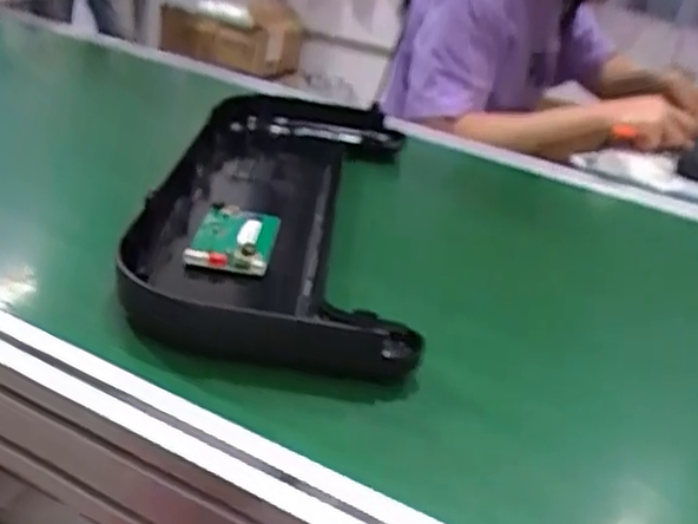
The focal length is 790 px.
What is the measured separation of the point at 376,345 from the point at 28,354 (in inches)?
8.33

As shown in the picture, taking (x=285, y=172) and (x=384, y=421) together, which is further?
(x=285, y=172)

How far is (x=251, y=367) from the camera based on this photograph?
1.647ft

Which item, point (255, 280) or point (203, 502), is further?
point (255, 280)

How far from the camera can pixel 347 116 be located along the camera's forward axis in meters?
0.912

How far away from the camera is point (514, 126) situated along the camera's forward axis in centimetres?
103.3

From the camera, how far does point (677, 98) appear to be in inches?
45.70

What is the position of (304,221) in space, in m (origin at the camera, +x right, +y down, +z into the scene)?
(-0.041, -0.038, 0.736)

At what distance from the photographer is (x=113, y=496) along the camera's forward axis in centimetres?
45.8

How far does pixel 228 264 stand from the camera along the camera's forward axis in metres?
0.604

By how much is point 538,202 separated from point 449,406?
0.518m

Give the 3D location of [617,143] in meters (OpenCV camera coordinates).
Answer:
(0.347, -0.154, 1.038)

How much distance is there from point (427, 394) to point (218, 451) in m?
0.163

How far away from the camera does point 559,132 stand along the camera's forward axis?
1004 mm

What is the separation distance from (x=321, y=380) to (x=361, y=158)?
1.453 ft

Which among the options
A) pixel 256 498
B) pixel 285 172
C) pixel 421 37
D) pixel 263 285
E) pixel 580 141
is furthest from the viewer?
pixel 421 37

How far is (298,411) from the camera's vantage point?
47.3 centimetres

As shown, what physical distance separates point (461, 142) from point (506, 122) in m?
0.068

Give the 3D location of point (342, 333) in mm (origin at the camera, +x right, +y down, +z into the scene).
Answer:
(-4, 44, 485)

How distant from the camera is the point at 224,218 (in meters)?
0.673

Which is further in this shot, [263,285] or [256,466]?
[263,285]

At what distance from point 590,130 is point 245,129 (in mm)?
428

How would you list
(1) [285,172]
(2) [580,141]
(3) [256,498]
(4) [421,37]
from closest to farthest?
(3) [256,498]
(1) [285,172]
(2) [580,141]
(4) [421,37]
